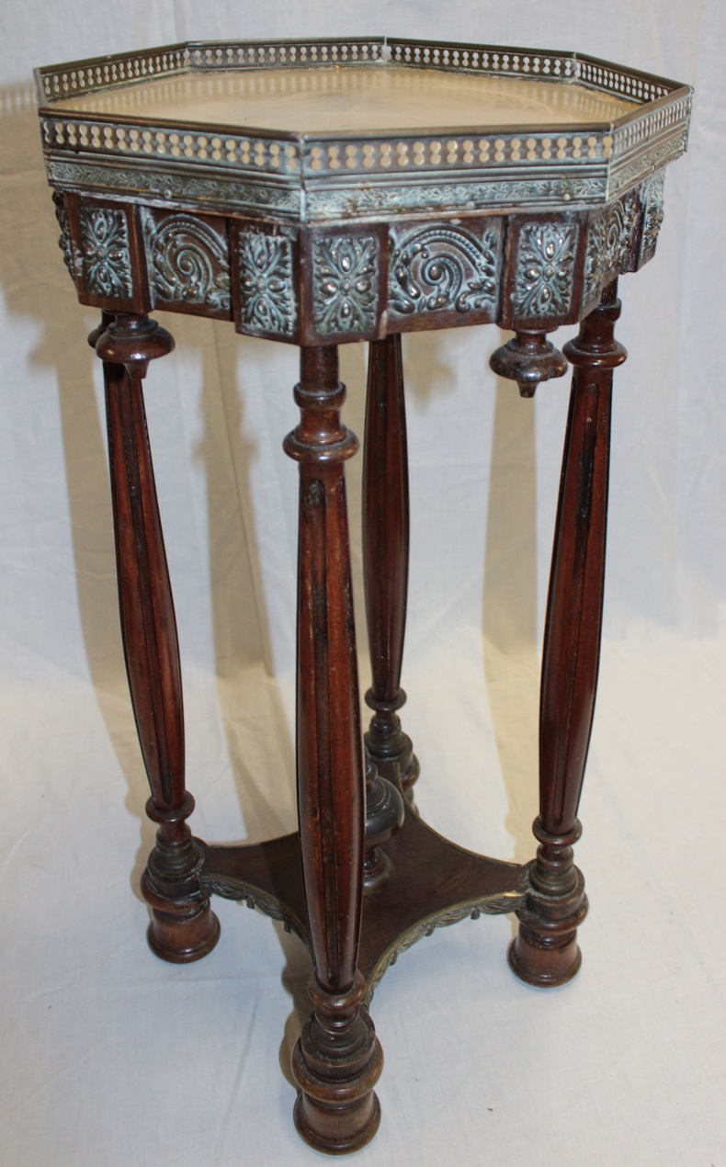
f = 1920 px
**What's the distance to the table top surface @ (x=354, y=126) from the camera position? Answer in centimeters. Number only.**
124.7

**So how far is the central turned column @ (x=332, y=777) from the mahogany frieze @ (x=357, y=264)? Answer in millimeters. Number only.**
360

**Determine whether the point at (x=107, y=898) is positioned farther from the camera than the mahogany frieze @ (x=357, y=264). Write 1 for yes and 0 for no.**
1

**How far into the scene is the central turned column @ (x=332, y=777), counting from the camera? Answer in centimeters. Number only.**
131.3

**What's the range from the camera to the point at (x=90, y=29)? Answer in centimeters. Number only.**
175.5

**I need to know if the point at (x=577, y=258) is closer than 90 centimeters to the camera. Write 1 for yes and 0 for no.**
0

